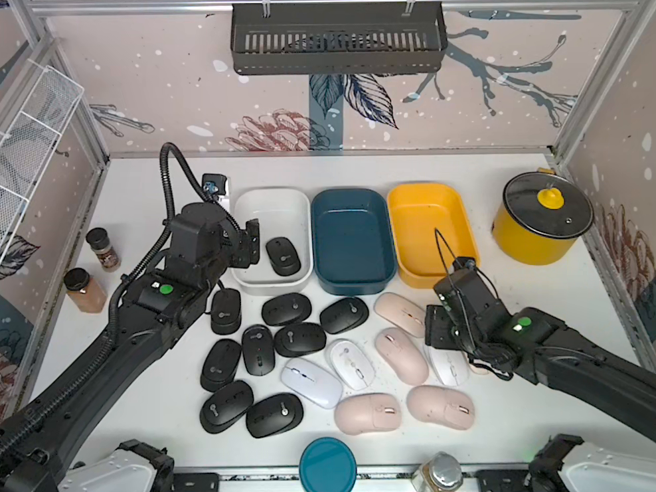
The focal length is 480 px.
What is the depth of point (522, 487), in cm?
74.9
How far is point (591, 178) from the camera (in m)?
1.139
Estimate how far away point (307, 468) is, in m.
0.706
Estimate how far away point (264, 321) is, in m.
0.934
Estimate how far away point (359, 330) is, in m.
0.922
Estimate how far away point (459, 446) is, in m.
0.799
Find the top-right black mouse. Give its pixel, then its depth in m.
(347, 314), 0.921 m
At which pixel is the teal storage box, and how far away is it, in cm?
(354, 235), 106.8 cm
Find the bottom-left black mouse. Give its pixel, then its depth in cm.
(238, 396), 82.4 cm
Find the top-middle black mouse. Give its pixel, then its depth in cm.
(289, 307), 93.2 cm
